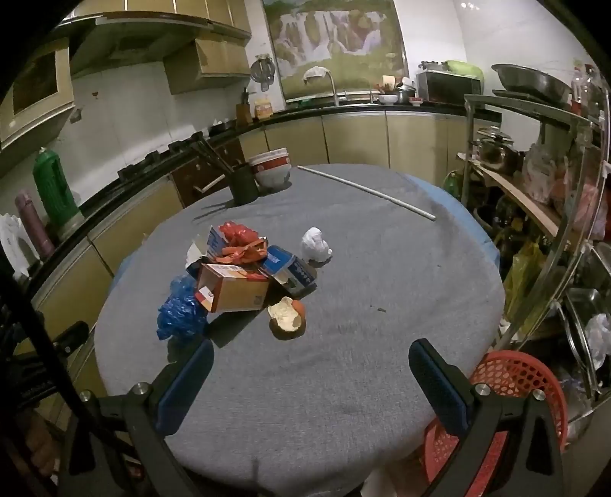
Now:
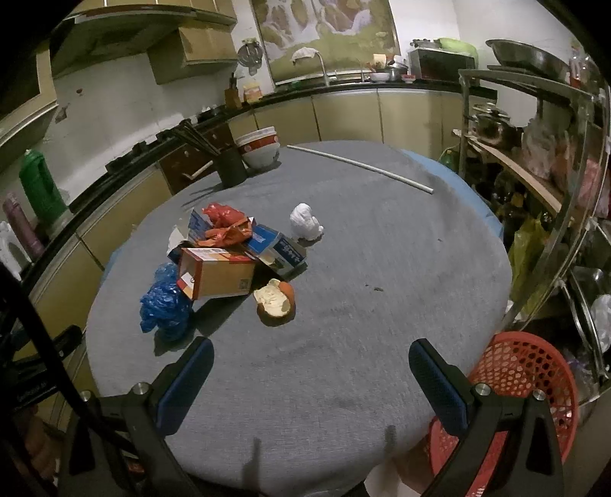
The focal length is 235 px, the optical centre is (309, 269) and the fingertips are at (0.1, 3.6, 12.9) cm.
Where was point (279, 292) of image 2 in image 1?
[291, 309]
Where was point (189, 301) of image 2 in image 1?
[206, 313]
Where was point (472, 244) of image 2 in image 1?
[468, 269]
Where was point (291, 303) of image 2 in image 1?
[302, 320]
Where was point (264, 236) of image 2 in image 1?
[278, 257]
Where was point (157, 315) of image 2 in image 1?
[175, 324]
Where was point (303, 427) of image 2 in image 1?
[311, 430]
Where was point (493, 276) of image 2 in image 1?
[486, 300]
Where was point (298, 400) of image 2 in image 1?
[307, 406]
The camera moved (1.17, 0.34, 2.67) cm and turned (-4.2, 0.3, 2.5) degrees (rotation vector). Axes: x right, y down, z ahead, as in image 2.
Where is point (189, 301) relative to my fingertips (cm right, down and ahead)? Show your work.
In image 1: (206, 313)
Lens distortion: too large to triangulate
Estimated depth ≈ 25.6 cm
Right of the camera ≈ -14.4 cm
Down from the camera ≈ 3.9 cm
Offset = (right, down, depth) - fingertips = (-14.4, 3.9, 25.6) - (0.1, 3.6, 12.9) = (-14.5, 0.3, 12.7) cm
Between the fingers? no
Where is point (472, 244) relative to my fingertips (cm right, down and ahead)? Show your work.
In image 1: (468, 269)
Lens distortion: too large to triangulate
Estimated depth ≈ 25.9 cm
Right of the camera ≈ 22.0 cm
Down from the camera ≈ -3.3 cm
Offset = (right, down, depth) - fingertips = (22.0, -3.3, 25.9) - (0.1, 3.6, 12.9) = (21.9, -6.9, 13.0) cm
Between the fingers? no
